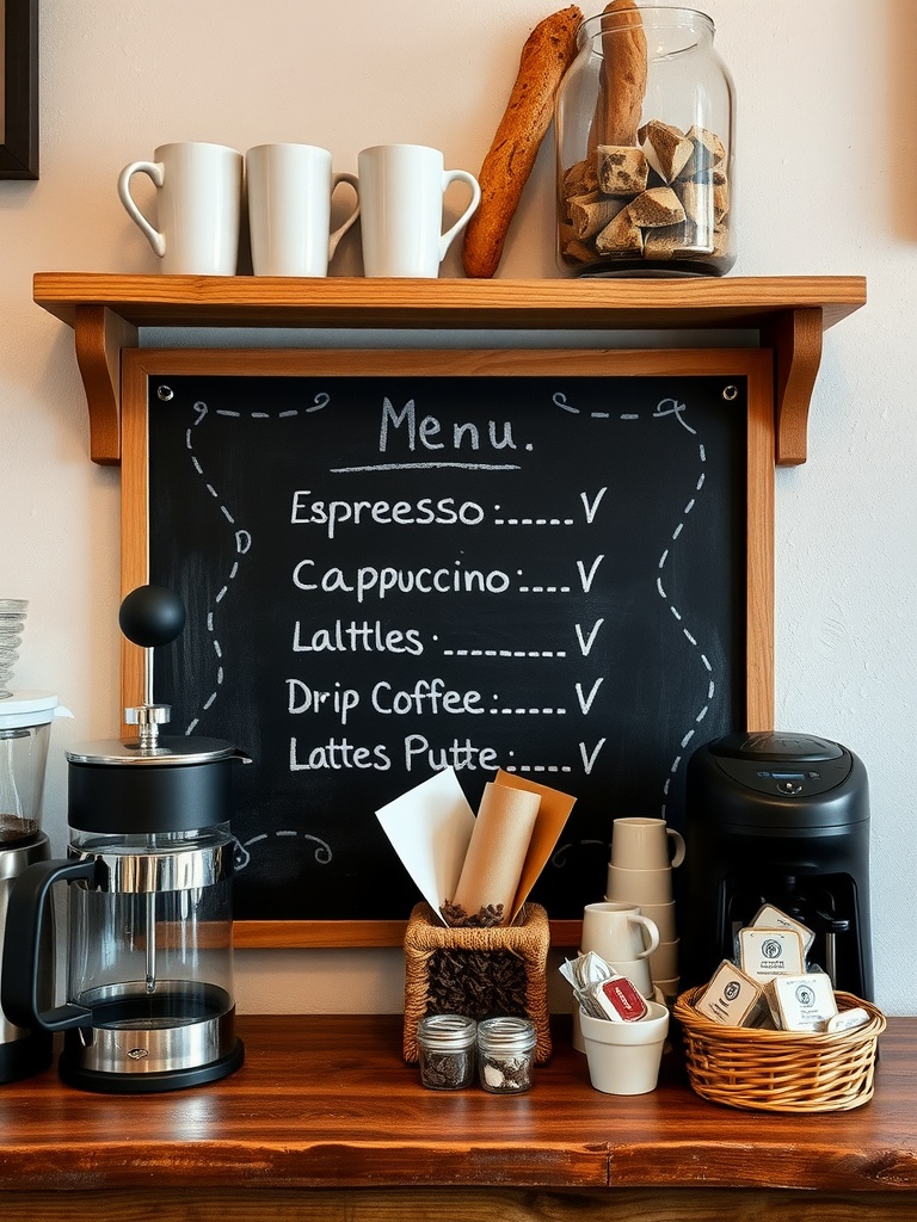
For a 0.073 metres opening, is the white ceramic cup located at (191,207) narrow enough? Nope
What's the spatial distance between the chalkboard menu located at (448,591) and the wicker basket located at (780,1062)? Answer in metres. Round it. 0.5
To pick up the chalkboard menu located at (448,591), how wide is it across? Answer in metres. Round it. 0.5
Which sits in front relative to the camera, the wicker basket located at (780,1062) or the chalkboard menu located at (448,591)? wicker basket
